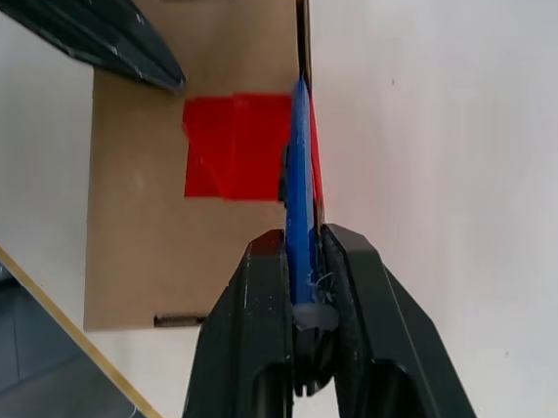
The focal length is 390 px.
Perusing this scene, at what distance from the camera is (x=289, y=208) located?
0.304 ft

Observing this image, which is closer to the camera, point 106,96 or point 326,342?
point 326,342

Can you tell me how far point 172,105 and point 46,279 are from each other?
0.449 feet

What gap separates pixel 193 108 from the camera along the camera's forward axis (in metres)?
0.15

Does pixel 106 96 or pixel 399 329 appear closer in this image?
pixel 399 329

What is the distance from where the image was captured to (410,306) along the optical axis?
6.6cm

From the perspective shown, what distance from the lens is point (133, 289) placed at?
0.14 metres

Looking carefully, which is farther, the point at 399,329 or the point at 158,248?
the point at 158,248

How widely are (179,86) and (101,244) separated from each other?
0.226 feet

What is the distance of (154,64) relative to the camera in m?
0.15

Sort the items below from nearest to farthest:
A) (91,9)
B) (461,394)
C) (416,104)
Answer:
(461,394)
(91,9)
(416,104)

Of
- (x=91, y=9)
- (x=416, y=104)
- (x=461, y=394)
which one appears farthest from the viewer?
(x=416, y=104)

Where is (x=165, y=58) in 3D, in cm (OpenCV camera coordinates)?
(-4.4, -5.9, 15.0)

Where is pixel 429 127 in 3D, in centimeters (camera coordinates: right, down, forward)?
(8.9, -4.8, 22.4)

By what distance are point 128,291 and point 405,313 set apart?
0.11m

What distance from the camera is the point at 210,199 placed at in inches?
5.82

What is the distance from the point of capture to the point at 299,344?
66mm

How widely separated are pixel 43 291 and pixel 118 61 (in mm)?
143

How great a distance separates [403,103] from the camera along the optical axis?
226 mm

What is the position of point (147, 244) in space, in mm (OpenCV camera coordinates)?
(-49, 13, 145)

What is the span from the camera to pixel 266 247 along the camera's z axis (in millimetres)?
80

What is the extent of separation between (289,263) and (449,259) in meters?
0.16
